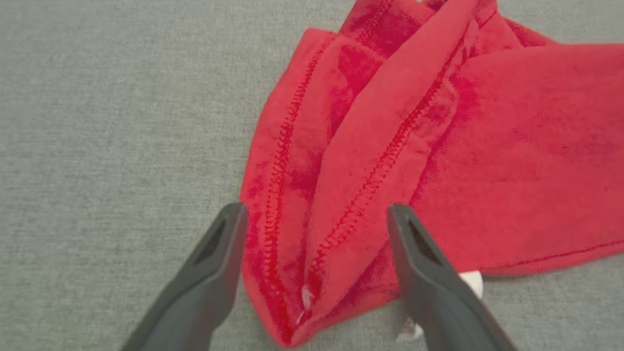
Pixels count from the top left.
How far would I have to move to get from the point at x=531, y=311 to the bench near x=2, y=154 in a straight line?
Answer:
Just about 234 millimetres.
Which sits closer to the camera, the point at x=171, y=311 or the bench near x=2, y=154, in this frame?
Answer:
The closer one is the point at x=171, y=311.
Order the point at x=297, y=332 and the point at x=246, y=82 by distance to the camera: which is closest?
Answer:
The point at x=297, y=332, it seems.
I need to know which is nearer the camera, the point at x=273, y=74 or the point at x=256, y=301.
Answer:
The point at x=256, y=301 sits closer.
Find the distance between the point at x=531, y=311 and the camera.
Answer:
Estimated at 136 millimetres.
Estimate, in the real 3D scene, the distance from the point at x=297, y=332 to the point at x=273, y=74.
Answer:
Approximately 136 millimetres.
Depth of the point at x=494, y=51 from the viewer?
Answer:
It's roughly 185 millimetres from the lens.
